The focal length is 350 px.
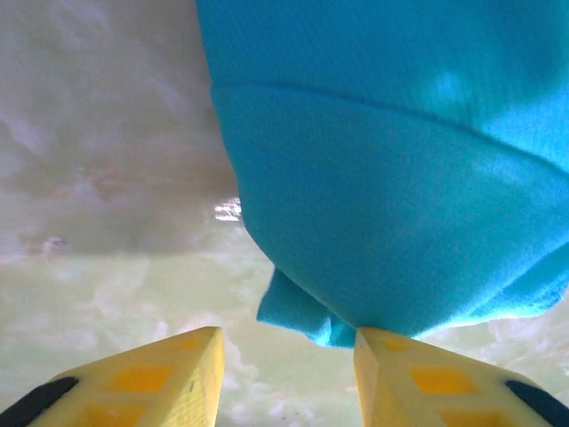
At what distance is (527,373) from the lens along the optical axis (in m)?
0.193

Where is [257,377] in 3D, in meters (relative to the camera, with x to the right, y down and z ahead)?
(-0.012, 0.071, 0.151)

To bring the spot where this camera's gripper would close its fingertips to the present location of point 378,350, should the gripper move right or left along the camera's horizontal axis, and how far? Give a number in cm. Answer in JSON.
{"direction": "right", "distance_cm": 1.9}

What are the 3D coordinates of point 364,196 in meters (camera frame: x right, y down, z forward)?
(0.018, -0.004, 0.079)

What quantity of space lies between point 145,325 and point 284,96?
0.098 metres

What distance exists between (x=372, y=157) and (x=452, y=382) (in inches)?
1.86

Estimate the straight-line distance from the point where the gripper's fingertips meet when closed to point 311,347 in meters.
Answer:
0.061

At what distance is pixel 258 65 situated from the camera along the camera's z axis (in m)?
0.073

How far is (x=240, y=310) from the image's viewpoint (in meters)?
0.132

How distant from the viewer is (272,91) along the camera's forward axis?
0.240ft

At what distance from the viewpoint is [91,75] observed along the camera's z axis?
0.284 ft

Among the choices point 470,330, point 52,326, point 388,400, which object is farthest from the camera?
point 470,330

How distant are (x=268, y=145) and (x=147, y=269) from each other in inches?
2.61

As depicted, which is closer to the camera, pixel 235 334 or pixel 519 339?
pixel 235 334

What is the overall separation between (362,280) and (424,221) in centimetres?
2.0

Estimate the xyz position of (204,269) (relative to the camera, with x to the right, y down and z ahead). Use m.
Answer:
(-0.027, 0.019, 0.120)

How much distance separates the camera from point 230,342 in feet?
0.453

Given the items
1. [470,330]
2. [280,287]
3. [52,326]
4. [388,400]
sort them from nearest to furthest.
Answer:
[388,400]
[280,287]
[52,326]
[470,330]

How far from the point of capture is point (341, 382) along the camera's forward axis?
0.165 m

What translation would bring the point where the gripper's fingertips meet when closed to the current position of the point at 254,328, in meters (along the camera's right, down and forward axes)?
(-0.013, 0.016, 0.042)

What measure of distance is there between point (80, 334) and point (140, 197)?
5.9cm

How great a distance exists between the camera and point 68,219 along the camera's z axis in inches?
4.03

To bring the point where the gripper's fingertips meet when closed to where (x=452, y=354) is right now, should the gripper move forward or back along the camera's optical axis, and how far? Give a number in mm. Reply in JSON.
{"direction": "back", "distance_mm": 22}

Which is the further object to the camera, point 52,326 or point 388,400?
point 52,326

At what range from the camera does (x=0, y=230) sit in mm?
100

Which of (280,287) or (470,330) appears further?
(470,330)

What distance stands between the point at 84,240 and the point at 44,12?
6.1 cm
